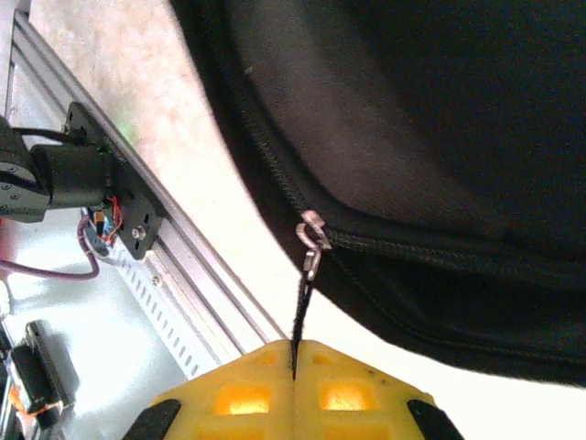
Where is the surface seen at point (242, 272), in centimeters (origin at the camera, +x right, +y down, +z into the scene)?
(-4.0, 3.8, 28.1)

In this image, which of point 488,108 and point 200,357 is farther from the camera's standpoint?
point 200,357

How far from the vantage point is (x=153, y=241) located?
352 millimetres

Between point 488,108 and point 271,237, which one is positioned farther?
point 271,237

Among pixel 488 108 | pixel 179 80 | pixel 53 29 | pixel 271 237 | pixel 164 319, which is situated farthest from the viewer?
pixel 53 29

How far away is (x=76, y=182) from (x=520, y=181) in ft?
1.159

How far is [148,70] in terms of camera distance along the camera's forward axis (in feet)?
1.055

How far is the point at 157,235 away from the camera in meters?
0.349

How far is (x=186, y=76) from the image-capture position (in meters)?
0.292

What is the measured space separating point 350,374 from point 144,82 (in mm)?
336

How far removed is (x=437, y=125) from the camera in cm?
17.8

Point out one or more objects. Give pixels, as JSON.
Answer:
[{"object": "zipper-pull cord", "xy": [299, 312]}]

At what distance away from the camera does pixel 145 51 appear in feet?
1.056

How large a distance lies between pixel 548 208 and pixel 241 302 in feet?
0.691

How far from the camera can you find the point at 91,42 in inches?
14.87

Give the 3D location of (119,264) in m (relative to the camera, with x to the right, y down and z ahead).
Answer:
(-0.194, 0.045, 0.400)

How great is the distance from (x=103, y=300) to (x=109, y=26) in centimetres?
30.6

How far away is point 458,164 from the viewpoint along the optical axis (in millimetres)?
173
